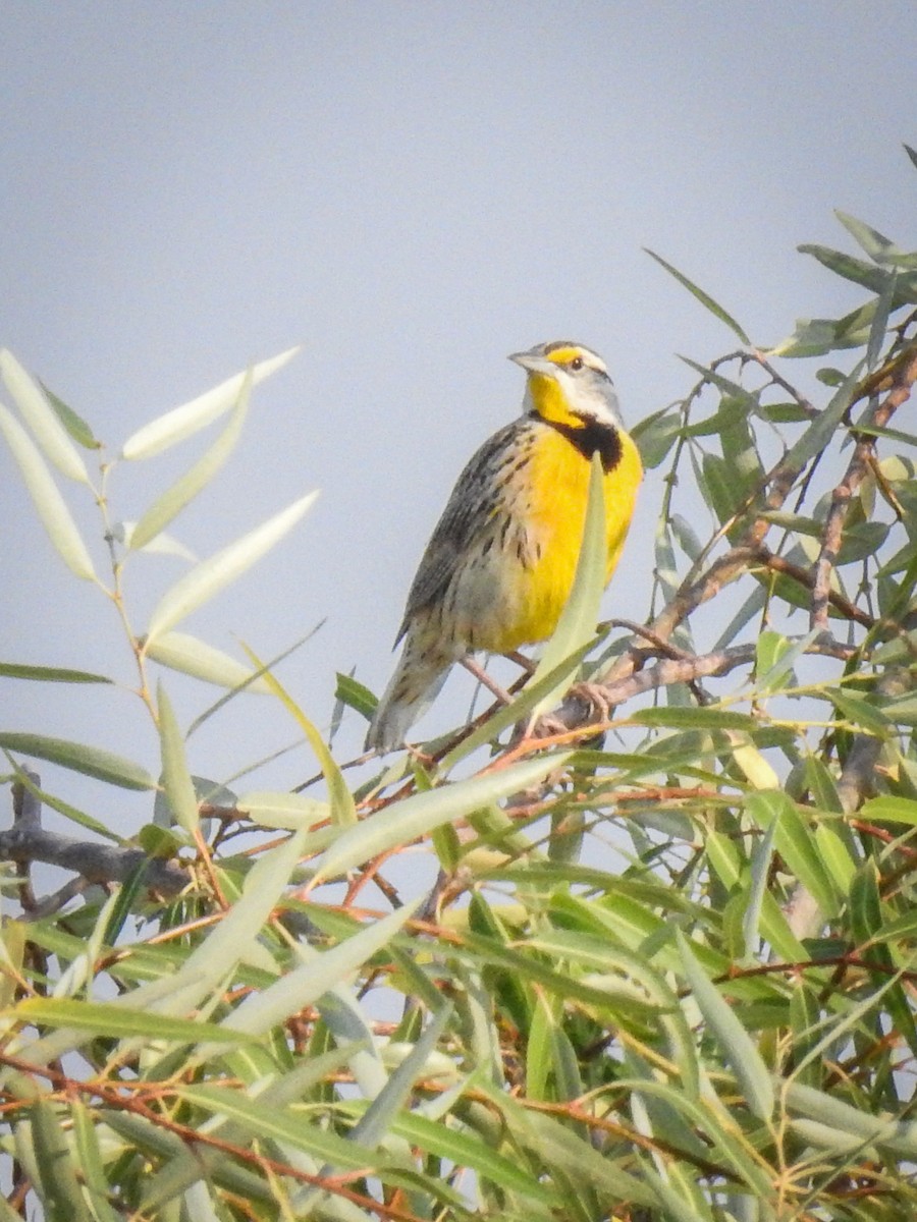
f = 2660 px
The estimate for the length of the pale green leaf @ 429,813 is 11.4 cm.
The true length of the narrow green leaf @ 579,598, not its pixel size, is 11.6 cm.
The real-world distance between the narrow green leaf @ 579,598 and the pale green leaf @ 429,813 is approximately 13.4 cm.
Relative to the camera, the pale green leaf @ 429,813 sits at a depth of 108.7 cm.
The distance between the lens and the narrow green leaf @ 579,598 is 116.5 cm.
